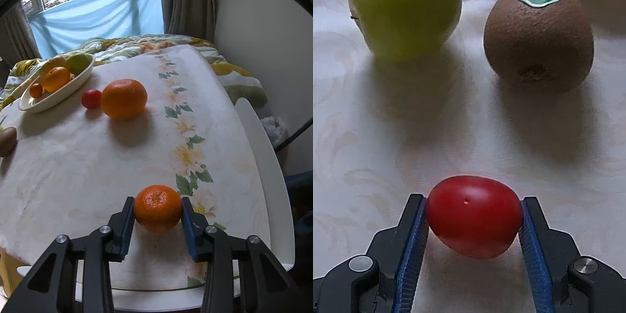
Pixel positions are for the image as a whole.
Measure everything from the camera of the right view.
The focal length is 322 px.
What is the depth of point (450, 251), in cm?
12.7
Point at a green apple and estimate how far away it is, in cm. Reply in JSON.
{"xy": [404, 5], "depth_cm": 12.5}
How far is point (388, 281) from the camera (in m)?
0.070
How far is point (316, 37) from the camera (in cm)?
16.8
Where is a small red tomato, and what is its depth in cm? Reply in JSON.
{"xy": [473, 229], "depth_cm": 9.8}
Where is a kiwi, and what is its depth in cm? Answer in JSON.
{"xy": [539, 39], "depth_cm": 12.7}
